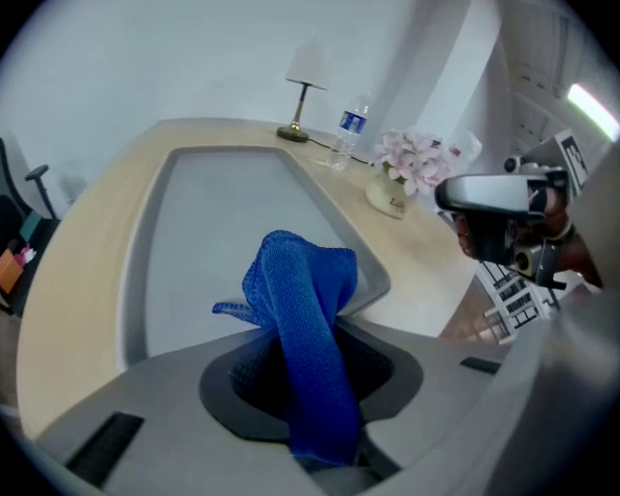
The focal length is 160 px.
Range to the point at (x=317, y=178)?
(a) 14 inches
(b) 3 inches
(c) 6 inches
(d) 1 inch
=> a
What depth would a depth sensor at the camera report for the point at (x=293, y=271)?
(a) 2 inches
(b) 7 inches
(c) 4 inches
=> c
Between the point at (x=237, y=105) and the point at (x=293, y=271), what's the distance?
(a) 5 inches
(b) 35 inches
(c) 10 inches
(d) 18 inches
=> b
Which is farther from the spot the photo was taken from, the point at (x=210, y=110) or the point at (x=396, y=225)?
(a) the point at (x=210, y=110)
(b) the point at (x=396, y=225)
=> a
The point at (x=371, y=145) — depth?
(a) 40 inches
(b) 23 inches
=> a
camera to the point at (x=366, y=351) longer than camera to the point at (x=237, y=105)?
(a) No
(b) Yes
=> a
